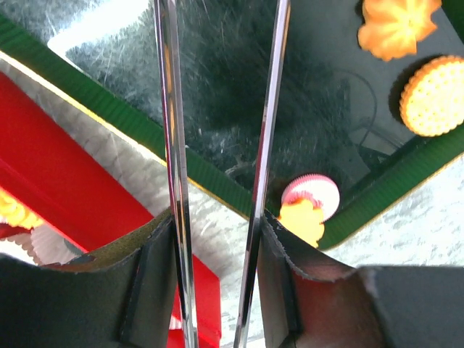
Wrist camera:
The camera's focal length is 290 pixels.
[request] If my eyes are on the orange scalloped cookie at (x=396, y=25) and I'm where the camera is, should I glance left or right to spot the pink round cookie at (x=315, y=188)?
[reply] left
[request] Cropping away the half of the image with the pink round cookie at (x=315, y=188), which half would be kept, left or right?
[reply] left
[request] To drag a selection box from the center of the pink round cookie at (x=315, y=188) to the center of the orange scalloped cookie at (x=396, y=25) in top-origin pixel coordinates, would the y displacement be negative or positive?
[reply] negative
[request] Pushing the dark tray at (x=341, y=130) from its left side in the image, would it travel toward the middle or the edge of the photo?
[reply] the edge
